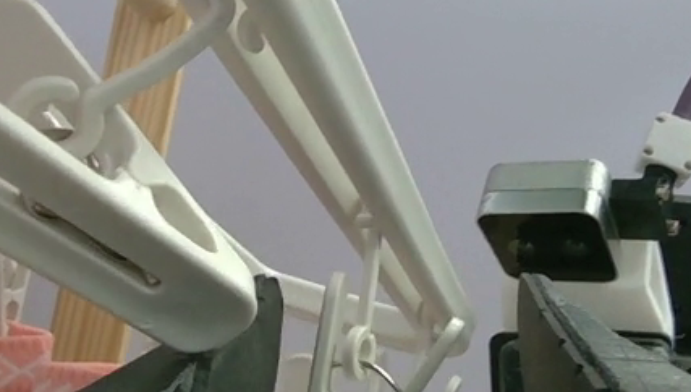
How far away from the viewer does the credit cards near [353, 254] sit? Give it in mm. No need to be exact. no credit cards visible
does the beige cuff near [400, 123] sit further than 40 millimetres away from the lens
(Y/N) no beige cuff visible
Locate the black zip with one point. no black zip visible
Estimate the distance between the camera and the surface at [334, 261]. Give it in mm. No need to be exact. 649 millimetres
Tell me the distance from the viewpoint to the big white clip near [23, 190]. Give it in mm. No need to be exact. 70 millimetres
